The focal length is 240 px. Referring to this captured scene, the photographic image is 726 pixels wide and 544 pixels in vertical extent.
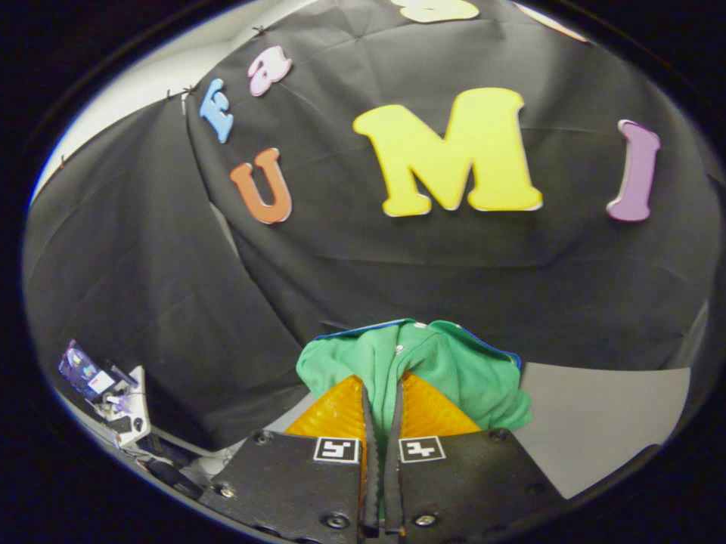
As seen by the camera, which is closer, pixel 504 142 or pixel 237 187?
pixel 504 142

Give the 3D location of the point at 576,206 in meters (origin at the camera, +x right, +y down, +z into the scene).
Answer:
(0.443, -0.164, 0.342)

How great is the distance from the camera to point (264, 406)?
1.202 m

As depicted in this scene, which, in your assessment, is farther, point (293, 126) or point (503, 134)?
point (293, 126)

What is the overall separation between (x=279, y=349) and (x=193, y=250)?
2.415ft

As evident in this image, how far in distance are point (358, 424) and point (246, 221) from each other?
3.327 ft

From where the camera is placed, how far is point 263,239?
3.064 ft

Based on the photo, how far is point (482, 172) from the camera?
1.341 feet

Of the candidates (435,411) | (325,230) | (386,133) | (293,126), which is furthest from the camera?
(325,230)

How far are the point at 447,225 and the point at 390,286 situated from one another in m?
0.312

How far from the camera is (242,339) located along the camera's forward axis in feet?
3.585

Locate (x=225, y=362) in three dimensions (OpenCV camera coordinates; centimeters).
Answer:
(-75.5, 54.8, 107.3)

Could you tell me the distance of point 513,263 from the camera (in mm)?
513

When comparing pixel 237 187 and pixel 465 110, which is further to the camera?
pixel 237 187

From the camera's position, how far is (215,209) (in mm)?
922

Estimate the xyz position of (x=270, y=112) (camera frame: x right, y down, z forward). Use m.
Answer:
(-0.303, -0.564, 0.546)

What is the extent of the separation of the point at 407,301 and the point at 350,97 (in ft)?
2.299

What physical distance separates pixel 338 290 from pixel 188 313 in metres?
0.766

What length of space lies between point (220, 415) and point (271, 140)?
5.595 ft

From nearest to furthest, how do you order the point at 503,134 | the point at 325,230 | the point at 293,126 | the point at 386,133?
the point at 503,134
the point at 386,133
the point at 293,126
the point at 325,230

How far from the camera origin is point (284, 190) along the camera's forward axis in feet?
2.365

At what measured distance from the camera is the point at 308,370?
6.11 inches

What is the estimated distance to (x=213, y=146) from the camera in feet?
2.455
